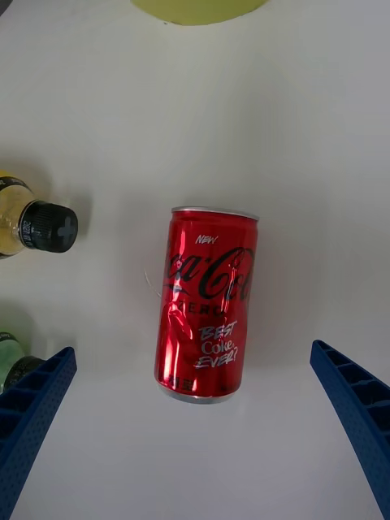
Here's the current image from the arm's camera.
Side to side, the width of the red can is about 0.048 metres.
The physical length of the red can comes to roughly 0.100 metres.
